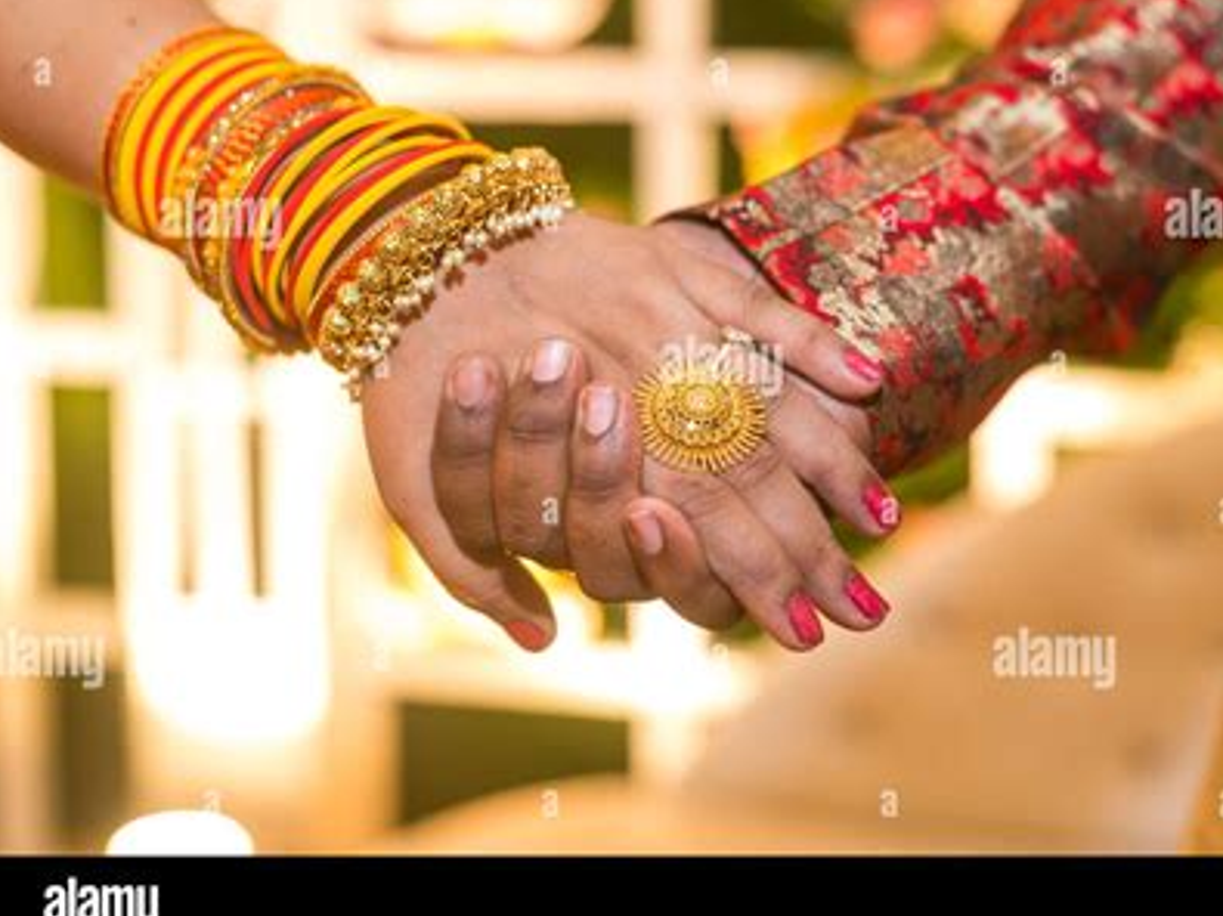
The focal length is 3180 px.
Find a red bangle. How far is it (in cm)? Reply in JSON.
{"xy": [339, 208], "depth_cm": 92.3}
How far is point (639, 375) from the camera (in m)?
0.947
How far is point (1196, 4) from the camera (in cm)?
97.2
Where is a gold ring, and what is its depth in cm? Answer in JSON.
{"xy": [701, 416], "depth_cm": 93.8}
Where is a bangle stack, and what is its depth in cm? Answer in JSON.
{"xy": [308, 193], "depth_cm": 92.6}
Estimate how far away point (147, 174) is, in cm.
94.9
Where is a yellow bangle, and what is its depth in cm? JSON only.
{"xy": [323, 187], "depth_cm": 92.5}
